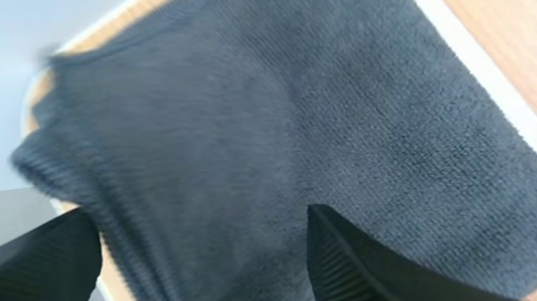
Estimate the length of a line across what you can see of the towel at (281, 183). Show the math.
Physical size ≈ 22.7 cm
Edge pixels: (137, 299), (451, 49)
Size in pixels = √((451 - 137)² + (299 - 49)²) = 401 px
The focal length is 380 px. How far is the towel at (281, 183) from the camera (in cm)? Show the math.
Depth = focal length · physical size / size in pixels = 380 · 22.7 / 401 = 21.5 cm
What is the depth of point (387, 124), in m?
0.203
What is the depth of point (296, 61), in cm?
21.5
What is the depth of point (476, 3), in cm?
20.1
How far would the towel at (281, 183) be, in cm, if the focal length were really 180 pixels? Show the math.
Depth = focal length · physical size / size in pixels = 180 · 22.7 / 401 = 10.2 cm
